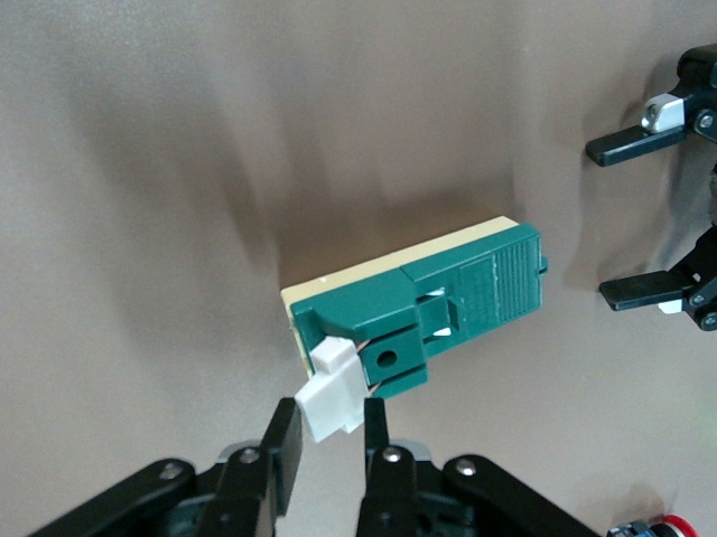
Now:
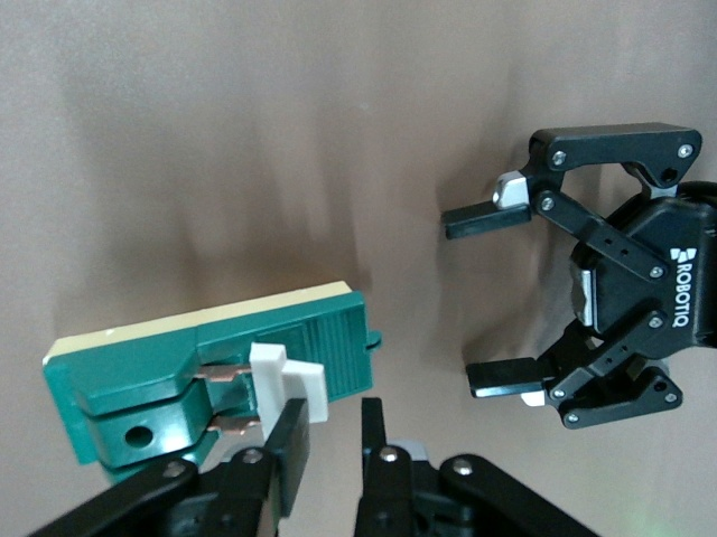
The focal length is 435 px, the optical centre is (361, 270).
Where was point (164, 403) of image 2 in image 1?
[404, 330]
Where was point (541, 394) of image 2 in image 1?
[679, 302]
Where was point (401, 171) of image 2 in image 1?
[553, 107]
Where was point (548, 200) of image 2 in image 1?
[707, 118]
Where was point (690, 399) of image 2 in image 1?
out of view
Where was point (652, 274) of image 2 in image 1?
out of view
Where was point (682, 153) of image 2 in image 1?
out of view
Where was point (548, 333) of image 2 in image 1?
[672, 247]
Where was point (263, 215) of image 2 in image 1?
[439, 162]
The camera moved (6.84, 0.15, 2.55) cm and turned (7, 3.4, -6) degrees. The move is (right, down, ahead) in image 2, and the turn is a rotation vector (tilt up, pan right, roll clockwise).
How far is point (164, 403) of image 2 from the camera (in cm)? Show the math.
Match in image 1: (404, 330)
Lens distortion: small
Corrected for the turn = (404, 330) rotated by (-7, -3.4, 6) degrees = (369, 388)
Shift in x = 369 - 164 = 205 px
Pixels from centre = 369 - 361 = 8 px
Depth = (focal length * move right - pixels from centre * move ahead) / shift = (435 * 6.84 - 8 * 2.55) / 205 = (2975.4 - 20.4) / 205 = 2955 / 205 = 14.4 cm
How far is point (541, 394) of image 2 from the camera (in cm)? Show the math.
Match in image 1: (679, 302)
Lens distortion: small
Corrected for the turn = (679, 302) rotated by (-7, -3.4, 6) degrees = (639, 385)
Shift in x = 639 - 541 = 98 px
Pixels from centre = 639 - 361 = 278 px
Depth = (focal length * move right - pixels from centre * move ahead) / shift = (435 * 6.84 - 278 * 2.55) / 98 = (2975.4 - 708.9) / 98 = 2266.5 / 98 = 23.1 cm
